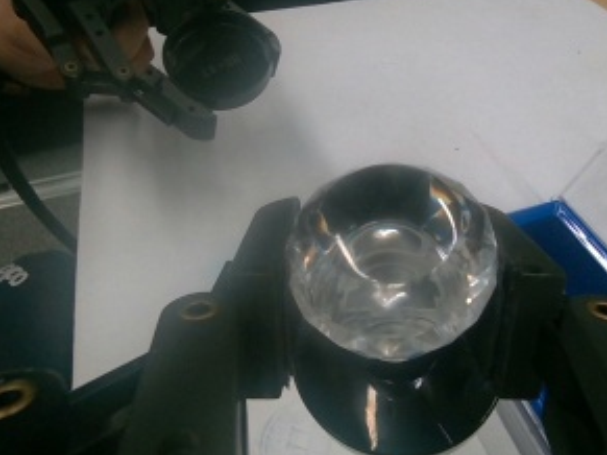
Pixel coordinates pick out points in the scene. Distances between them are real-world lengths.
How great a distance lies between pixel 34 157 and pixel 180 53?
4.366 feet

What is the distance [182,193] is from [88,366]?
113 millimetres

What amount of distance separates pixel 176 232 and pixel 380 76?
8.25 inches

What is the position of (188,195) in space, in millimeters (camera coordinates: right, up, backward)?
(-70, 20, -285)

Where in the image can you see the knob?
(391, 257)

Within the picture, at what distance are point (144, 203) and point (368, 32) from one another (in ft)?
0.859

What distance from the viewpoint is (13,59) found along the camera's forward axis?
28.4 centimetres

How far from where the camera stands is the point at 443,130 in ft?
1.035

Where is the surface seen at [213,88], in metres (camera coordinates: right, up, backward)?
(-0.043, 0.068, -0.226)

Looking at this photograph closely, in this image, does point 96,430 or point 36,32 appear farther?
point 36,32

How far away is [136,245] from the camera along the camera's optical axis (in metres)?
0.261

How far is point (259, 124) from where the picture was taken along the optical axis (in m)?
0.329

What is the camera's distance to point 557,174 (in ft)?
0.922

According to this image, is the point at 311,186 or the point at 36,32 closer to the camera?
the point at 36,32

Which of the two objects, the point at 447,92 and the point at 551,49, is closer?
the point at 447,92

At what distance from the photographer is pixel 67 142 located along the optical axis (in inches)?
54.63

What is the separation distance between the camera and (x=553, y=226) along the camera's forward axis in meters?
0.234

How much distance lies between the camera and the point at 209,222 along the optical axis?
270 millimetres
